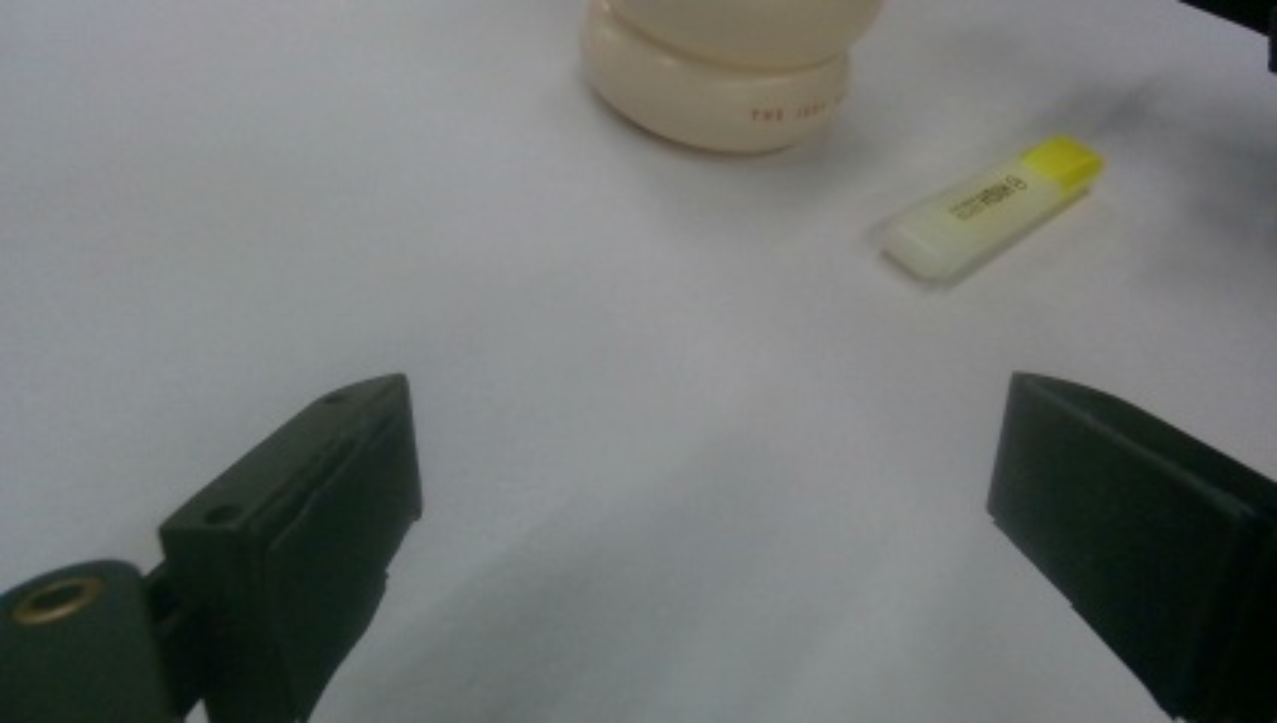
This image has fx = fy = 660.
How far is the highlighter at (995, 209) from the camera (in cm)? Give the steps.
Physical size ~ 2.6 cm
Endpoints: (976, 175), (1011, 238)
Apparent size = sqrt((1011 - 976)**2 + (238 - 175)**2) = 72 px
Depth = focal length * physical size / apparent size = 660 * 2.6 / 72 = 23.8 cm
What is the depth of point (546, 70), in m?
0.25
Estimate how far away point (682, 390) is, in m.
0.17
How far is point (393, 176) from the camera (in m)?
0.20
